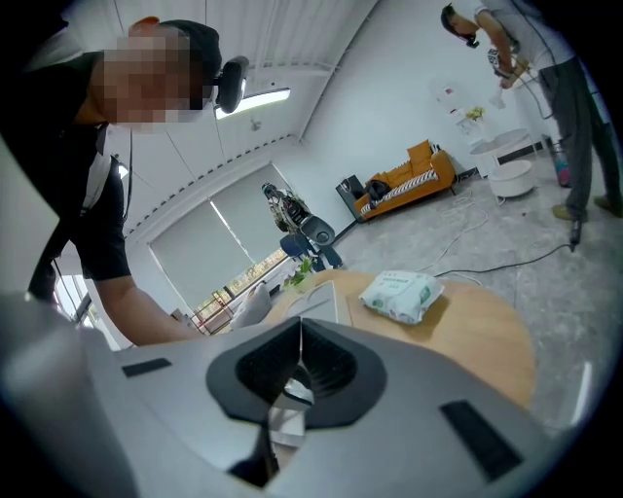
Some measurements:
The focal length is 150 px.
Question: Which is at less depth: the surface at (x=261, y=216) or the surface at (x=199, y=154)?
Answer: The surface at (x=199, y=154) is closest.

Question: Which is at less depth: the surface at (x=347, y=185) or the surface at (x=370, y=188)?
Answer: The surface at (x=370, y=188) is closest.

Question: does the surface at (x=183, y=294) exceed 6 feet in distance from the camera
(yes/no)
Answer: yes

Question: Work out how far the surface at (x=274, y=259) is from the camera's viewpoint. Use feet. Round it.
Answer: It's 10 feet away.

Question: Let me know the depth of the surface at (x=239, y=213). Use feet. Round it.
Answer: Somewhere near 10 feet.

